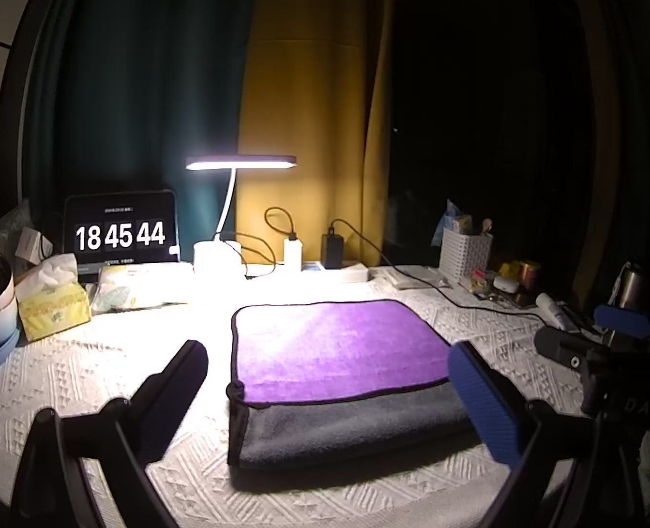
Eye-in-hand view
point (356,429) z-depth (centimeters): 22.7
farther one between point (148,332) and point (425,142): point (425,142)
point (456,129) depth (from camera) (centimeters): 64.6
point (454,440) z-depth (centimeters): 23.2
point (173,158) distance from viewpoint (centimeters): 51.4
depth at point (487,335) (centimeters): 42.0
